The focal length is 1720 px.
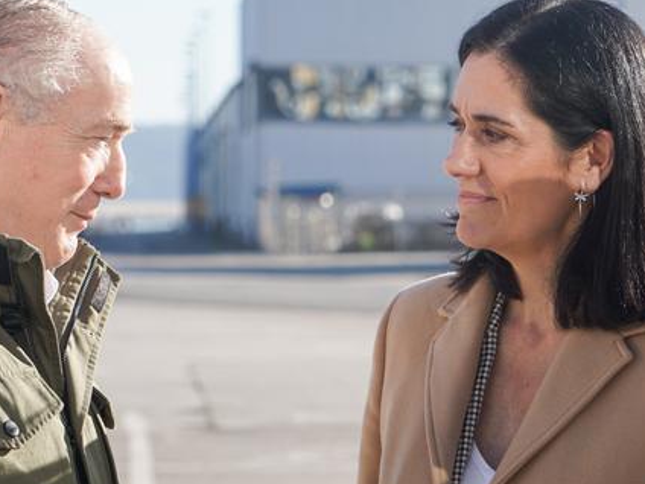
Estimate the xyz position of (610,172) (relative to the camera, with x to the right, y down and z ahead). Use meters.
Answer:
(0.58, -0.14, 3.41)

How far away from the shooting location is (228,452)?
13.1m

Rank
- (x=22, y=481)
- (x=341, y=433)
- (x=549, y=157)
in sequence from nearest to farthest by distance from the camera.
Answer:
(x=22, y=481) → (x=549, y=157) → (x=341, y=433)

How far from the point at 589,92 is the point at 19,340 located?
47.6 inches

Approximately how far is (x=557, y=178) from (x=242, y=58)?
7304 cm

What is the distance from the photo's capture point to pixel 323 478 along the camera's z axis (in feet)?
38.9

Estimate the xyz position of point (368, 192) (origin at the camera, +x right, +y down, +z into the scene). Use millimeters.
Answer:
(1837, -1957, 67947)

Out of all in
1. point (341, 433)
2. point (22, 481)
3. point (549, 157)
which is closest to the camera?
point (22, 481)

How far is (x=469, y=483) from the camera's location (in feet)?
11.1

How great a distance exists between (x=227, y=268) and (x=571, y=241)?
4649 cm

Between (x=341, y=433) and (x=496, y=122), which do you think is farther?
(x=341, y=433)

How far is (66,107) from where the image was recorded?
2994 millimetres

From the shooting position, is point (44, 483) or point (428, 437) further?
point (428, 437)

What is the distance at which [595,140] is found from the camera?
340 centimetres

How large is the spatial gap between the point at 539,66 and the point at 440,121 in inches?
2582

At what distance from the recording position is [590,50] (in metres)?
3.34

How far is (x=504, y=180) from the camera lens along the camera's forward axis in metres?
3.39

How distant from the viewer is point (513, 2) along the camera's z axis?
3.46 metres

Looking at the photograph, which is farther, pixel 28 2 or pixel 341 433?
pixel 341 433

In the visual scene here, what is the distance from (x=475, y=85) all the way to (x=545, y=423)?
0.68 m

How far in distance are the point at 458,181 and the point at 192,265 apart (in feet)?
162

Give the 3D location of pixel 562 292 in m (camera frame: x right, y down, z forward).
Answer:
(0.48, 0.10, 3.43)

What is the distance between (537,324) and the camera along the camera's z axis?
3542 mm
